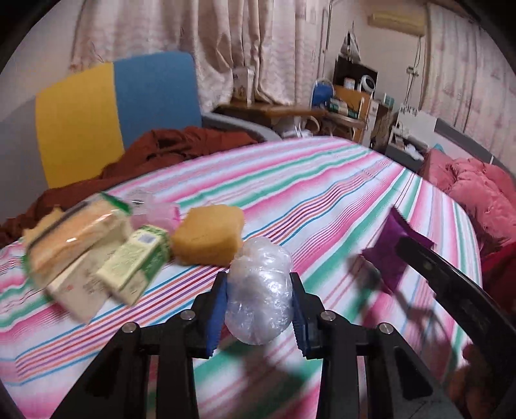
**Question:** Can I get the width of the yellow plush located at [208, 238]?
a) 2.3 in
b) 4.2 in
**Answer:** a)

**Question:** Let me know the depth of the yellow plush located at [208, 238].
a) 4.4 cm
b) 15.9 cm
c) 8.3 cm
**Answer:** b)

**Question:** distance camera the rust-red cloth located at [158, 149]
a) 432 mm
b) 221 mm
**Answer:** a)

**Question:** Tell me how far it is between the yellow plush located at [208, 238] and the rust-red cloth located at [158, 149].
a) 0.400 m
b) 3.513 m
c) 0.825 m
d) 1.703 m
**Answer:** a)

